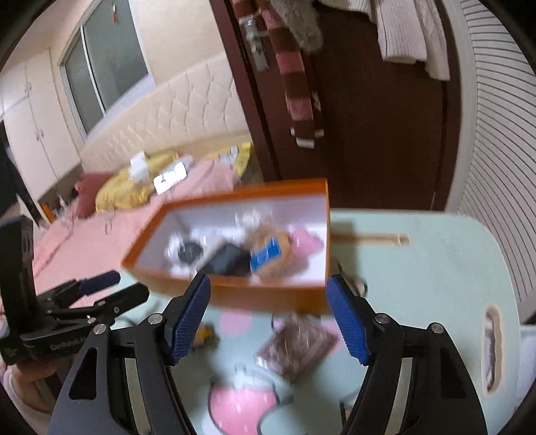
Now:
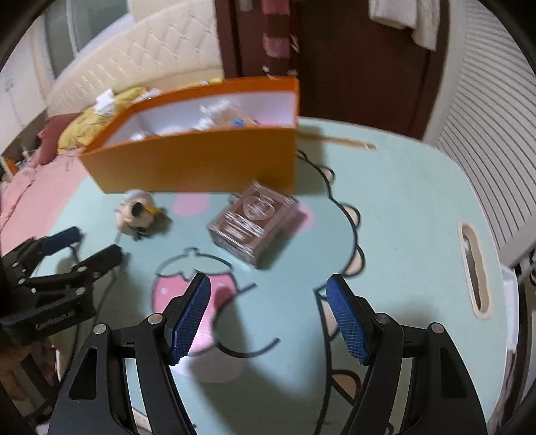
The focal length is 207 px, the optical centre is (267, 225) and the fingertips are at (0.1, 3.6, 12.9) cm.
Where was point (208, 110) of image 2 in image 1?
[243, 220]
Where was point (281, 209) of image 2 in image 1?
[315, 345]
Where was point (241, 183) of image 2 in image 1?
[280, 304]
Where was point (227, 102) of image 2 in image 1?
[261, 217]
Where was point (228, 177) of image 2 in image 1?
[268, 298]
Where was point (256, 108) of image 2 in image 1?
[289, 217]
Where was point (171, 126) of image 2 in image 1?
[208, 227]
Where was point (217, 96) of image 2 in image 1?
[250, 201]
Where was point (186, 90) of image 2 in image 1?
[219, 195]
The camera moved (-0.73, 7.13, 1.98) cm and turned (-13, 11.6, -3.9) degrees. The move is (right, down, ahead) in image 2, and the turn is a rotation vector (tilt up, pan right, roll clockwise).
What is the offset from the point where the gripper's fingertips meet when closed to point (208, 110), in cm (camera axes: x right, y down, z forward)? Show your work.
Match in image 1: (243, 220)
Lens distortion: too large to triangulate
Depth ≈ 20.0 cm
Right of the camera ≈ -6.6 cm
Down from the camera ≈ -12.9 cm
From the fingertips = (right, down, depth) - fingertips = (-6.6, -12.9, 20.0) - (0.1, 3.6, 12.9) = (-6.7, -16.5, 7.1) cm
Between the fingers? no
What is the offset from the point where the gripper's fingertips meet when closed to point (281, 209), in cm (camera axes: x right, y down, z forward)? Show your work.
Match in image 1: (315, 345)
Lens distortion: too large to triangulate
Depth ≈ 14.2 cm
Right of the camera = (x - centre x) × depth / focal length = (281 - 267) × 14.2 / 207 = 1.0 cm
Down from the camera = (y - centre y) × depth / focal length = (209 - 225) × 14.2 / 207 = -1.1 cm
From the fingertips = (right, down, depth) - fingertips = (1.0, -1.1, 14.2) - (0.1, 3.6, 12.9) = (0.9, -4.7, 1.3) cm
Between the fingers? no
